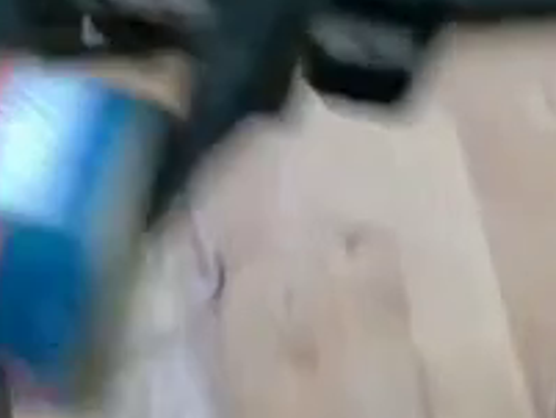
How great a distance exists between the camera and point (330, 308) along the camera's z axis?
459mm

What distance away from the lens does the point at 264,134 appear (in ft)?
1.906

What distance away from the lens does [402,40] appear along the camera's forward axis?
0.868 feet

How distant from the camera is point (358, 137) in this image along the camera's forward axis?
1.881 feet

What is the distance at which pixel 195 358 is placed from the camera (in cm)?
44.0

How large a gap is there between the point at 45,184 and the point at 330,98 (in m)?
0.117

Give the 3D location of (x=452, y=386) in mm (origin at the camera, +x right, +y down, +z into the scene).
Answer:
(79, 81, 417)

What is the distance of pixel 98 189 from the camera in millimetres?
194

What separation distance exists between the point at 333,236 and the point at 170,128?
29.3cm

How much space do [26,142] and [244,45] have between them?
6.4 centimetres

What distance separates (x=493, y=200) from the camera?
1.695 feet

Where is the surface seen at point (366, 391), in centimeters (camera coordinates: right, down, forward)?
(4.0, 8.5, 41.9)

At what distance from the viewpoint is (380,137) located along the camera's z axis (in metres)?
0.572

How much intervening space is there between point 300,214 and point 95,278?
334 mm

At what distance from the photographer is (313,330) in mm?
450

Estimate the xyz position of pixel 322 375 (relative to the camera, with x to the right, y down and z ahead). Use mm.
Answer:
(20, 79, 428)
